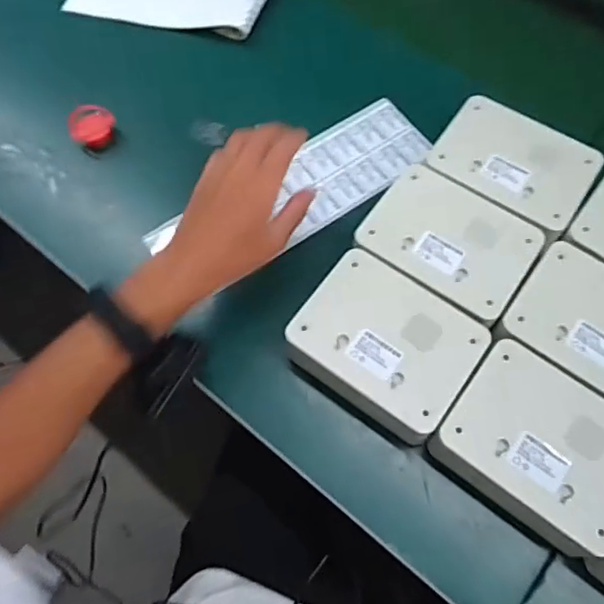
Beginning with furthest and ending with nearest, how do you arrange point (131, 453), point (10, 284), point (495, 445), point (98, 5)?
point (10, 284)
point (131, 453)
point (98, 5)
point (495, 445)

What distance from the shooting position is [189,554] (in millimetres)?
612

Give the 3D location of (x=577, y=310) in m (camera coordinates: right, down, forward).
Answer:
(0.224, 0.007, 0.433)

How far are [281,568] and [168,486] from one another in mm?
654

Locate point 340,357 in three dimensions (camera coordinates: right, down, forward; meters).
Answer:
(0.031, 0.044, 0.427)

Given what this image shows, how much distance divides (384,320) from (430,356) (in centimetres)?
4.6

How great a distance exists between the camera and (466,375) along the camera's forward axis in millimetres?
419

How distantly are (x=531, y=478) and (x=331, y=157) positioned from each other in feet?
1.163

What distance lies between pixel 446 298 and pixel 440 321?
0.84 inches

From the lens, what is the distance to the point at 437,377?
0.419m

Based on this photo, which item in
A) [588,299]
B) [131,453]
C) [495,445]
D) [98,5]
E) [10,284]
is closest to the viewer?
[495,445]

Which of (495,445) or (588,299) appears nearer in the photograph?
(495,445)

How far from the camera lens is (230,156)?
43.8 centimetres

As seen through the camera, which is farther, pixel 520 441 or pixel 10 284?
pixel 10 284

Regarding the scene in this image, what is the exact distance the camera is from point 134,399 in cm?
115.9

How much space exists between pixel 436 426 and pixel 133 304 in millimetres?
239

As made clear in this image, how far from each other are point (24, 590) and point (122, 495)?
872 mm

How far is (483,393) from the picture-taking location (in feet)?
1.357

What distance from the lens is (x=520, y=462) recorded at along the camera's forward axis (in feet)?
1.285

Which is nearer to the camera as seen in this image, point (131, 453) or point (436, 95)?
point (436, 95)

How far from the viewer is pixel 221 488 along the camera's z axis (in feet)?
2.073

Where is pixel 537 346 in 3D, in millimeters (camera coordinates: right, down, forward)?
(187, 35, 423)

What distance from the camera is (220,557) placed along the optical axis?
0.601 meters
